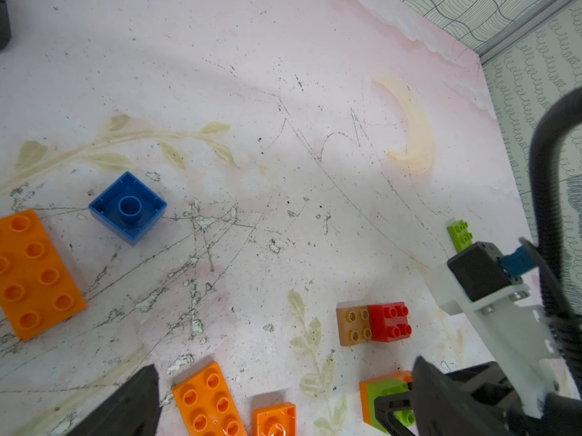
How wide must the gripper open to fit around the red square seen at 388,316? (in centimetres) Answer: Approximately 3.6 centimetres.
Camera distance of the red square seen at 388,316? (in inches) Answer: The red square seen at 388,316 sits about 9.6 inches away.
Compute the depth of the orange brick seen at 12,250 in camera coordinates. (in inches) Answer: Its depth is about 5.7 inches.
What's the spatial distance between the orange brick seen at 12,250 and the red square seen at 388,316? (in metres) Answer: Around 0.272 metres.
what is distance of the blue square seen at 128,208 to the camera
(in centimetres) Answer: The blue square seen at 128,208 sits about 17.4 centimetres away.
